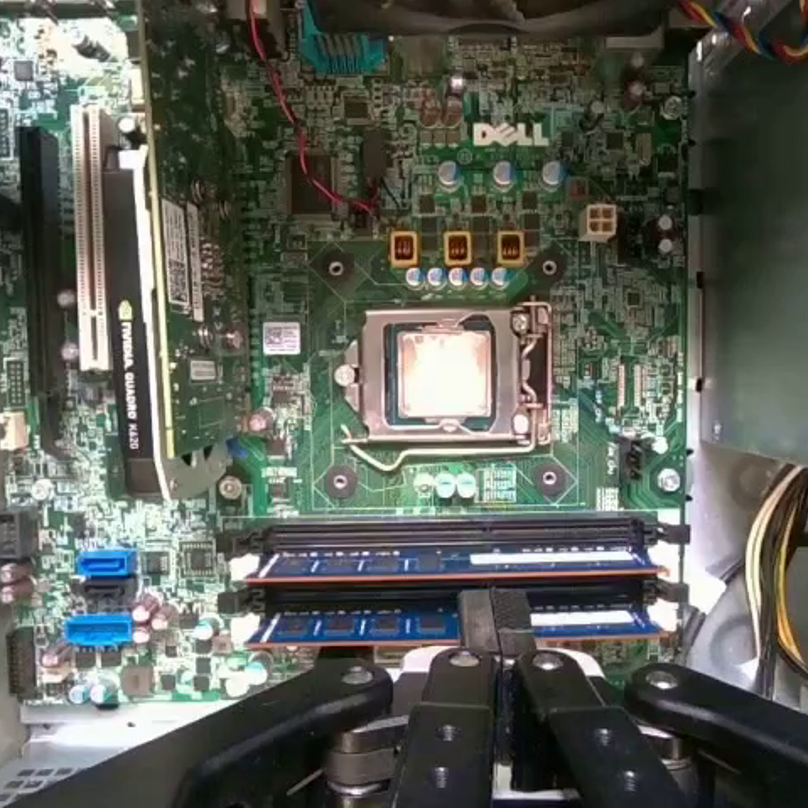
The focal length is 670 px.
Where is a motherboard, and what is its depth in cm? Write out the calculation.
Location: (331, 280)
Opposite edges: (0, 355), (685, 339)
Size in pixels = sqrt((685 - 0)**2 + (355 - 339)**2) = 685 px
Real size ~ 24.4 cm
Distance from the camera = focal length * real size / size in pixels = 670 * 24.4 / 685 = 23.9 cm
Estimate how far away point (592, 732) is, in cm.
9.2
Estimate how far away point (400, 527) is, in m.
0.23
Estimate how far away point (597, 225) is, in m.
0.23
